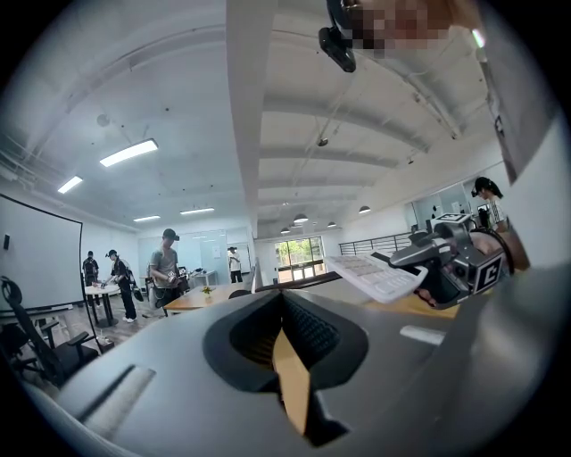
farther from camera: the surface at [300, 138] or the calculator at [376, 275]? The surface at [300, 138]
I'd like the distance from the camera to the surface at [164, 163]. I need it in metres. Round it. Around 2.5 m
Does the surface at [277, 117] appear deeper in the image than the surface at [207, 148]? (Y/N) N
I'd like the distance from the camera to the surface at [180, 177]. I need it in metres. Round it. Around 3.2 m
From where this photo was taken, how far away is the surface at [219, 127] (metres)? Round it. Around 2.2 m
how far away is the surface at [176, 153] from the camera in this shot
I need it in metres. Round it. Around 2.4 m
